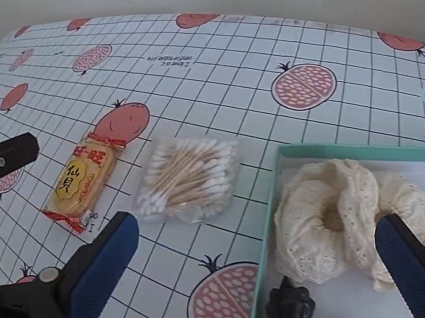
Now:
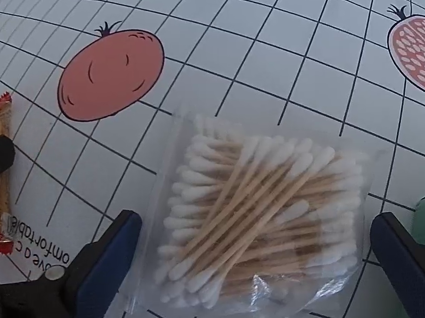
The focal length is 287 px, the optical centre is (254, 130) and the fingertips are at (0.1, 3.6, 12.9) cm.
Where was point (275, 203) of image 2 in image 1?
[188, 163]
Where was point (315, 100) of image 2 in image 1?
[223, 125]
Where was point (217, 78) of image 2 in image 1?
[175, 122]
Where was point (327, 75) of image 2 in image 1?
[231, 112]
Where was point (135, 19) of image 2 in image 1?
[133, 97]
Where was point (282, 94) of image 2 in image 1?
[206, 125]
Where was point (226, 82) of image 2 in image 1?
[179, 123]
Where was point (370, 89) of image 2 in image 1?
[255, 115]
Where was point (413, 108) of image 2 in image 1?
[282, 120]
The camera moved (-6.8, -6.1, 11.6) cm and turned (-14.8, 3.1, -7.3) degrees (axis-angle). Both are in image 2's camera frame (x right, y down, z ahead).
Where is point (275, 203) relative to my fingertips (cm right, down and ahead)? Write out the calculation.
Same point in image 1: (188, 163)
Lens distortion: small
Corrected for the turn = (188, 163) rotated by (14.8, -3.1, 7.3) degrees = (172, 79)
Parallax in y = 79 - 203 = -124 px
Pixels from centre = 79 - 130 = -51 px
Depth = (focal length * move down - pixels from centre * move ahead) / parallax = (287 * (-6.1) - (-51) * 11.6) / (-124) = (-1750.7 - (-591.6)) / (-124) = -1159.1 / (-124) = 9.3 cm
Right of the camera = (x - centre x) * depth / focal length = (275 - 254) * 9.3 / 287 = 0.7 cm
Down from the camera = (y - centre y) * depth / focal length = (203 - 130) * 9.3 / 287 = 2.4 cm
From the fingertips = (right, down, depth) - fingertips = (0.7, 2.4, 9.3) - (0.1, 3.6, 12.9) = (0.6, -1.2, -3.6) cm
If I closed now, would that point be between the fingertips? no
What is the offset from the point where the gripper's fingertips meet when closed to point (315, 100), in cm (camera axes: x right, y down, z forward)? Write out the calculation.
Same point in image 1: (223, 125)
Lens distortion: small
Corrected for the turn = (223, 125) rotated by (14.8, -3.1, 7.3) degrees = (211, 43)
Parallax in x = 211 - 315 = -104 px
Pixels from centre = 211 - 254 = -43 px
Depth = (focal length * move right - pixels from centre * move ahead) / parallax = (287 * (-6.8) - (-43) * 11.6) / (-104) = (-1951.6 - (-498.8)) / (-104) = -1452.8 / (-104) = 14.0 cm
Right of the camera = (x - centre x) * depth / focal length = (315 - 254) * 14.0 / 287 = 3.0 cm
Down from the camera = (y - centre y) * depth / focal length = (100 - 130) * 14.0 / 287 = -1.5 cm
From the fingertips = (right, down, depth) - fingertips = (3.0, -1.5, 14.0) - (0.1, 3.6, 12.9) = (2.9, -5.1, 1.1) cm
If I closed now, would that point be between the fingertips? no
